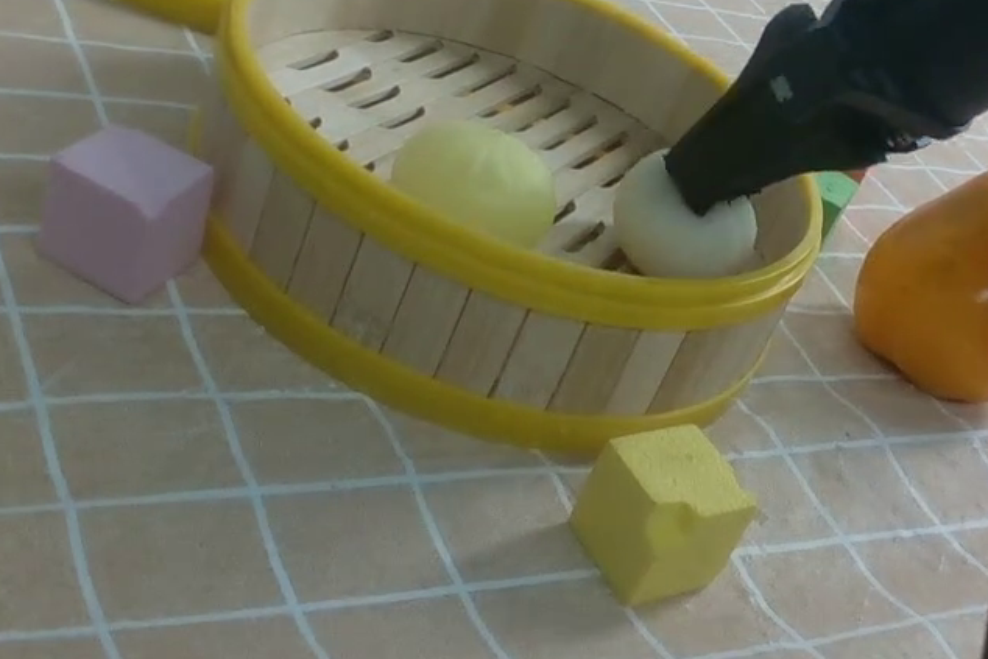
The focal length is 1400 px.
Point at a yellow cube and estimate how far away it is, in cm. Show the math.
Position in the image: (661, 516)
Edge pixels: (609, 442), (709, 582)
Size in the image = √((709 - 609)² + (582 - 442)²) = 172 px
Actual size ≈ 5.1 cm
Distance = focal length · actual size / size in the image = 1400 · 5.1 / 172 = 41.5 cm
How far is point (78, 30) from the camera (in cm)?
53.4
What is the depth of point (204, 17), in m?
0.56
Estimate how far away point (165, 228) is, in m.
0.41
